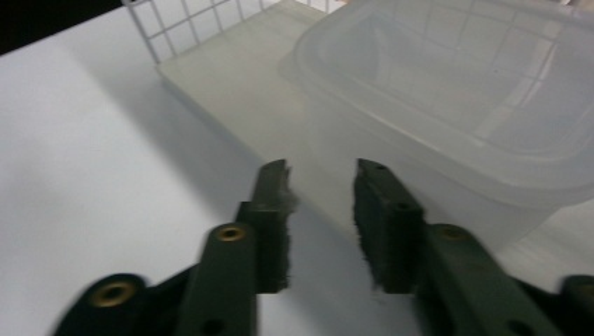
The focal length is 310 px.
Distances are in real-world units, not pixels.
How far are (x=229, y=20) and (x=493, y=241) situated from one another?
30.0 centimetres

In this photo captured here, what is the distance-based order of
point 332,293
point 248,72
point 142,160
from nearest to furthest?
point 332,293 < point 142,160 < point 248,72

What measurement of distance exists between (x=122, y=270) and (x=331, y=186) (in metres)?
0.123

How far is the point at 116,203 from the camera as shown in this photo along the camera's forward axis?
0.191 meters

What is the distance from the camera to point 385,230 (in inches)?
3.03

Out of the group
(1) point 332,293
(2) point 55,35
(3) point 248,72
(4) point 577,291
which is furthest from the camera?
(2) point 55,35

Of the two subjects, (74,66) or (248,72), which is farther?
(74,66)

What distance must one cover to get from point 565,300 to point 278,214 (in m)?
0.061

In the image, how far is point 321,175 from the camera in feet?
0.558

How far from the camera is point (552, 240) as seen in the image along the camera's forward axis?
0.138 m

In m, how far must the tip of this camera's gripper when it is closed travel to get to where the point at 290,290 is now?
0.068

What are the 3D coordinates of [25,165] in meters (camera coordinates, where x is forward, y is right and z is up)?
(0.217, -0.194, 0.001)

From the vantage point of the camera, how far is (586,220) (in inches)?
5.62

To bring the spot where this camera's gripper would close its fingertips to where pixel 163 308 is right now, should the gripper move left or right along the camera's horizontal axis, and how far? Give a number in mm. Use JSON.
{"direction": "left", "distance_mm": 37}

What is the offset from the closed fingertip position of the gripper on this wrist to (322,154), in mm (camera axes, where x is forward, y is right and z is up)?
(65, 7, 14)

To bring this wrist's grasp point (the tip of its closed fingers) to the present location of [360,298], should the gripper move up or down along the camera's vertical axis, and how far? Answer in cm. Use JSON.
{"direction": "down", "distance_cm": 5.6}

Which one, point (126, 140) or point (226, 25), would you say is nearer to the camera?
point (126, 140)

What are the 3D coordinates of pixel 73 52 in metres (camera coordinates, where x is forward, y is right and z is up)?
(0.303, -0.223, 0.115)

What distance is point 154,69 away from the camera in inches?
10.78

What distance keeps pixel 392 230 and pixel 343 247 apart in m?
0.089

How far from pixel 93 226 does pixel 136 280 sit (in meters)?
0.152

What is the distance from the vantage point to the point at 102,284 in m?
0.060

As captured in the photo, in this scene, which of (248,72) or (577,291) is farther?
(248,72)

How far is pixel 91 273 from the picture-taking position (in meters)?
0.166

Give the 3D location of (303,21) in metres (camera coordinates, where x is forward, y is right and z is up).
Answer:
(0.271, 0.006, 0.130)

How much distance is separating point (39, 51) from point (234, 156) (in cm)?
26.7

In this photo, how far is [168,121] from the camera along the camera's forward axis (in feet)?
0.760
